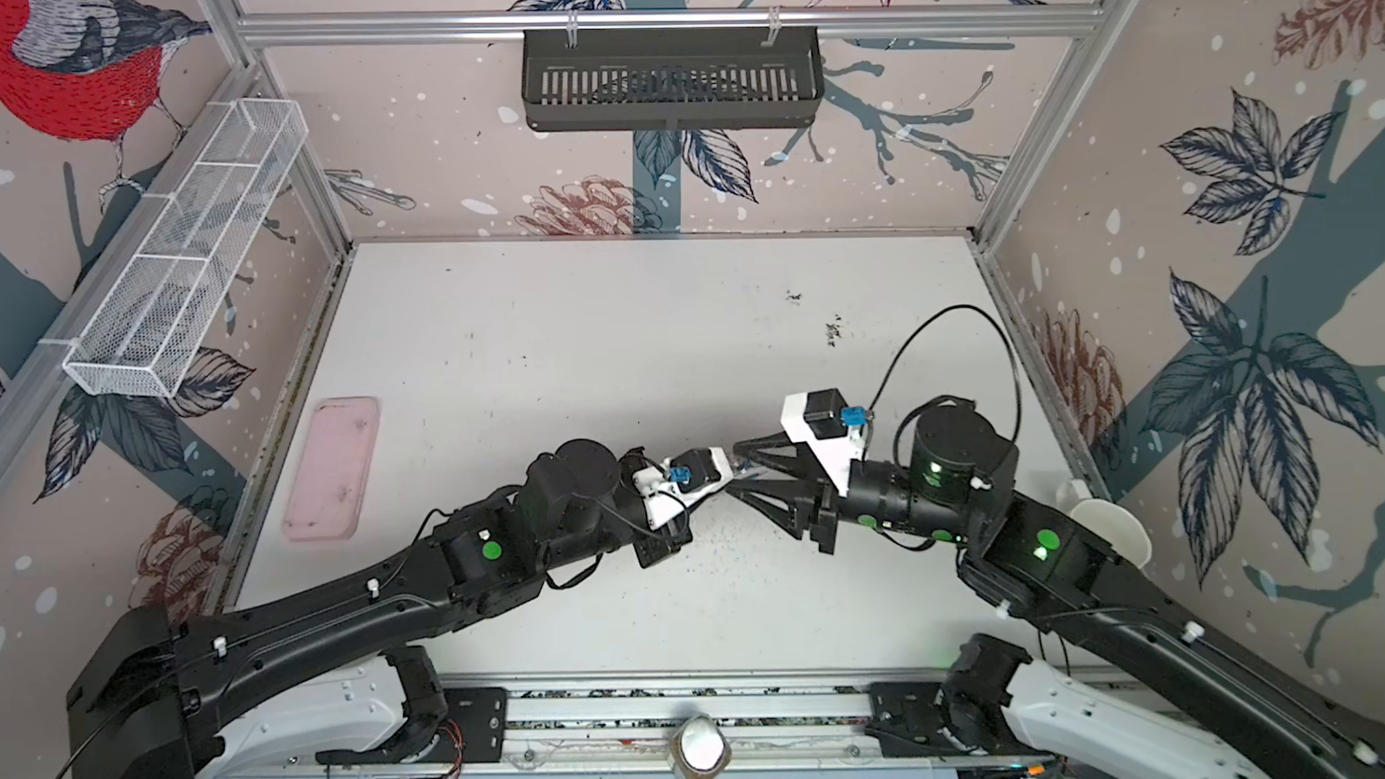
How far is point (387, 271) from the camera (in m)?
1.23
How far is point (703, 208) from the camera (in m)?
1.25
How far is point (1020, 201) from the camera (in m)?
1.19
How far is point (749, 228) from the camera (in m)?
1.28
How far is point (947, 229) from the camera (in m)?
1.29
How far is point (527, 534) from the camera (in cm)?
56.4
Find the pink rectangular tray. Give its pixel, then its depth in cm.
(325, 498), 90.3 cm
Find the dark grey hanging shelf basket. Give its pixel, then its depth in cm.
(573, 78), 97.3 cm
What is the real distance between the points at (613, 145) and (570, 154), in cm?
7.8
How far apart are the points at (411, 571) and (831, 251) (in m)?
0.98
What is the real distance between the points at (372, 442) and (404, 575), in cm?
51.2
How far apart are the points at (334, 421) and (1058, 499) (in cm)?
98.1
